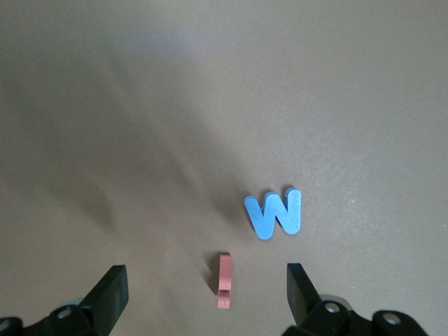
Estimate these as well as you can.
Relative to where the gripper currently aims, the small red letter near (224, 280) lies one centimetre right and two centimetres down.
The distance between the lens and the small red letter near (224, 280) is nineteen centimetres.
